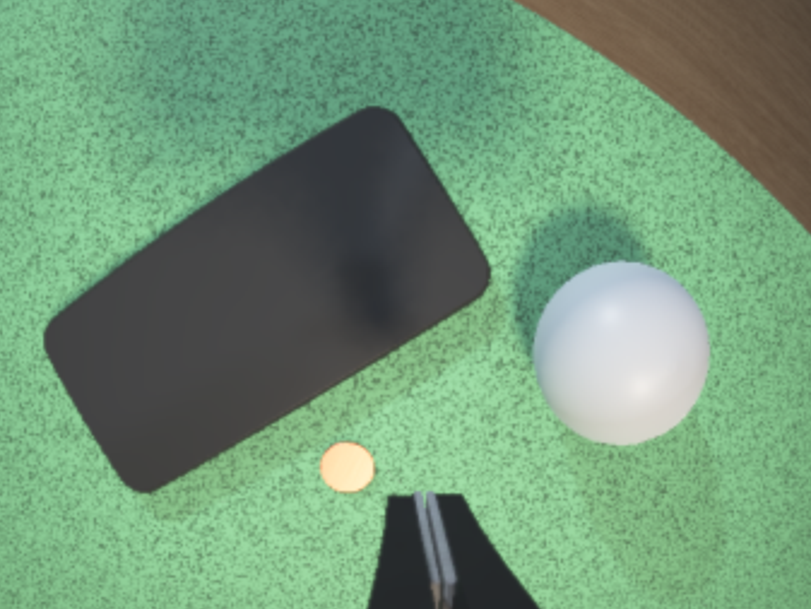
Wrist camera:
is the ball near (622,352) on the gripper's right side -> Yes.
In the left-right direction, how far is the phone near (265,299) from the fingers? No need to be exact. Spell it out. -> Forty-five millimetres to the left.
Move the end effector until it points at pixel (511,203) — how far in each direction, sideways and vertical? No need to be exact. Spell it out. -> Thirty-seven millimetres to the right, seventy-three millimetres up.
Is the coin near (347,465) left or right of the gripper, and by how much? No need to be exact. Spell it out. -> Twenty millimetres to the left.
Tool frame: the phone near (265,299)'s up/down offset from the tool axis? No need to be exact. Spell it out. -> Forty millimetres up.
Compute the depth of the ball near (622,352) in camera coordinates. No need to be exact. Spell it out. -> One hundred seventeen millimetres.
